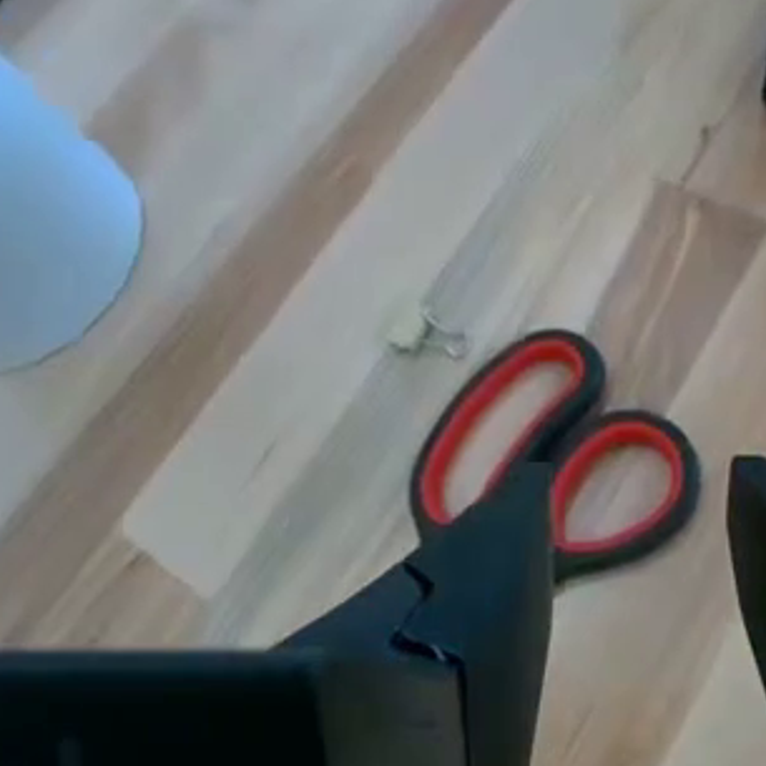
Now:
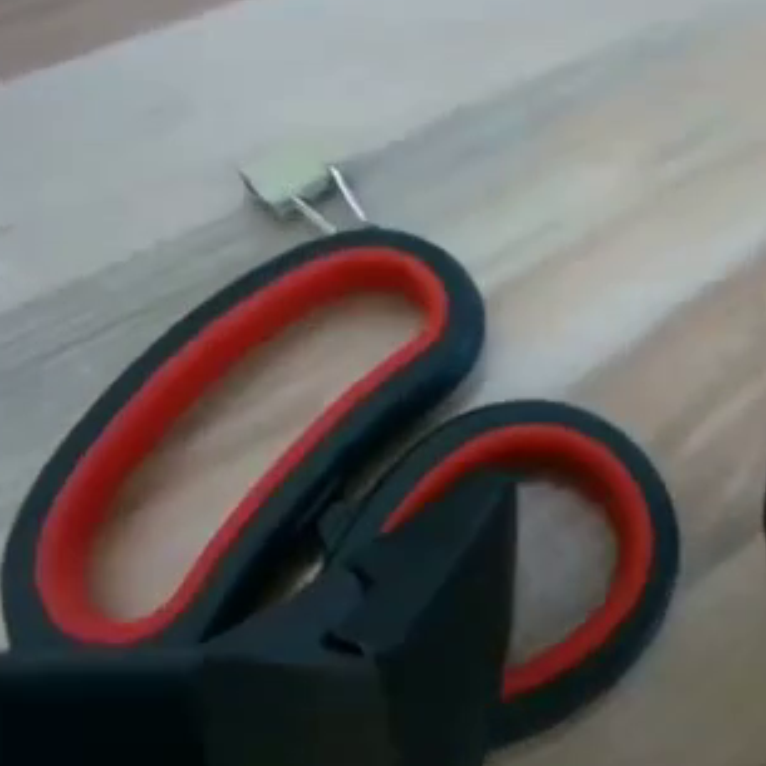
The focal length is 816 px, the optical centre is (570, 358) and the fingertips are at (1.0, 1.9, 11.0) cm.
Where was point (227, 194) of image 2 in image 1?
[377, 352]
